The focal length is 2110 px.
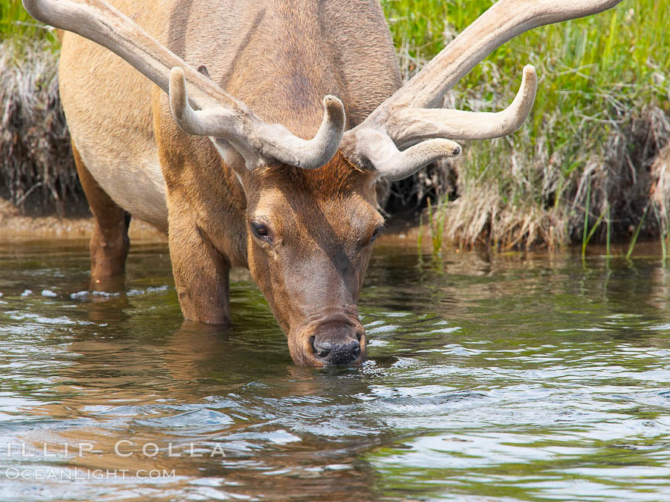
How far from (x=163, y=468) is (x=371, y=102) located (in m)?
4.16

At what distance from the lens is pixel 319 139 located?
8.31 meters

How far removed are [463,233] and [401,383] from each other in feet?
27.6

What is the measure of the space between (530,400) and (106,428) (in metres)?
1.74

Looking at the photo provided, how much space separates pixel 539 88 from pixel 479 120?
755cm

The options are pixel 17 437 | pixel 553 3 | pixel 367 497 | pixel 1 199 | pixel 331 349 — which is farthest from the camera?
pixel 1 199

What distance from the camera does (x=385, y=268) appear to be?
15534 mm

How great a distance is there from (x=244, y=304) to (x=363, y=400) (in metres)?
4.92

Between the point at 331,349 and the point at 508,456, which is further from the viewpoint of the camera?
the point at 331,349

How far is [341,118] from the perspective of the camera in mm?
8180

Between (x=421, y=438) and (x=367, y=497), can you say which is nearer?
(x=367, y=497)

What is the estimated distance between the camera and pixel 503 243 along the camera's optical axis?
56.1 ft

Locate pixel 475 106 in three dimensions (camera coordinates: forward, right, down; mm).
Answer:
(16695, 1110, -1143)

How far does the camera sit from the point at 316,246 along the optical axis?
348 inches

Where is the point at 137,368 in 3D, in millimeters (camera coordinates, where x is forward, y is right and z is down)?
(9541, -892, 530)

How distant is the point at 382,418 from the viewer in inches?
304

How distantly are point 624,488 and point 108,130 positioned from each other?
7.07 meters

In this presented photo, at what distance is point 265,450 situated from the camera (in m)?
6.91

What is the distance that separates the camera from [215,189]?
1016cm

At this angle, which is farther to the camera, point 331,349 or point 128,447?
point 331,349

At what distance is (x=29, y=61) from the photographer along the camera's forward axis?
707 inches

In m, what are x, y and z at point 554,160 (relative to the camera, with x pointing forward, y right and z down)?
(16.54, 1.72, -0.71)

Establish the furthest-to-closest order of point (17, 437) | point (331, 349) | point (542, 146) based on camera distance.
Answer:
1. point (542, 146)
2. point (331, 349)
3. point (17, 437)
